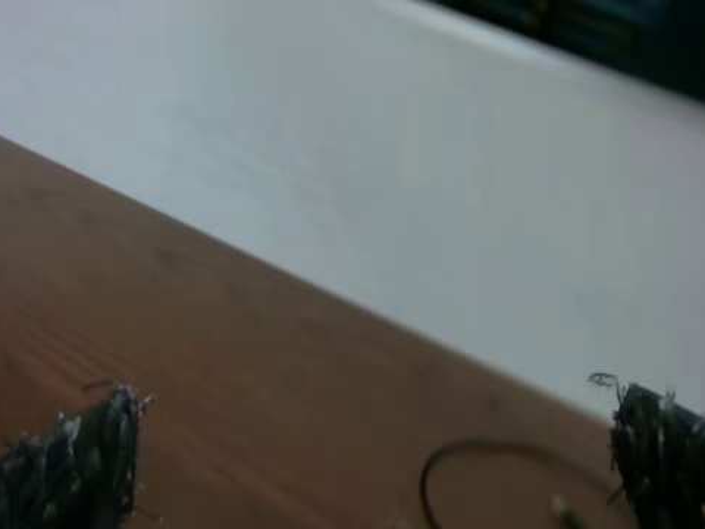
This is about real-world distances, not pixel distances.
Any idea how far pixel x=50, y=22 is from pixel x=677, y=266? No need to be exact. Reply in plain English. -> The distance of pixel x=50, y=22 from pixel x=677, y=266 is about 0.85 m.
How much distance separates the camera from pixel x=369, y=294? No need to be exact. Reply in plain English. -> Relative to the camera, pixel x=369, y=294 sits at a depth of 0.62 m.
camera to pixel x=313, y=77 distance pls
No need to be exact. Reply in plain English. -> The depth of pixel x=313, y=77 is 0.57 m.
